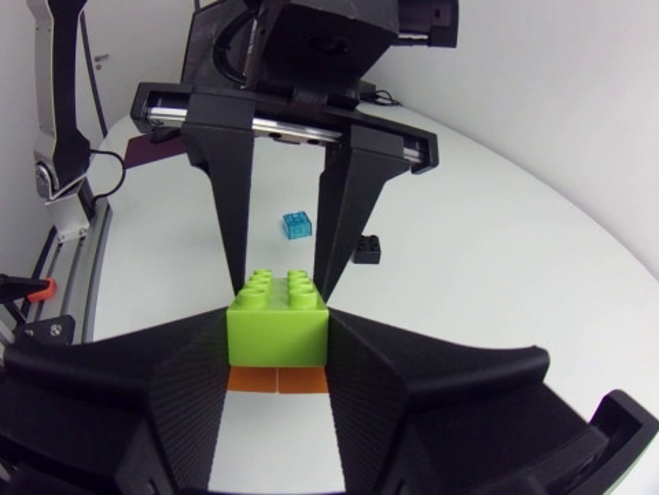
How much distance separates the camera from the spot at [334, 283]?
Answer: roughly 14.3 centimetres
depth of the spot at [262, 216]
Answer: roughly 44.8 centimetres
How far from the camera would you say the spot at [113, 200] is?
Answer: roughly 47.9 centimetres
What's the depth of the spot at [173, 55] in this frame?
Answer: roughly 203.0 centimetres
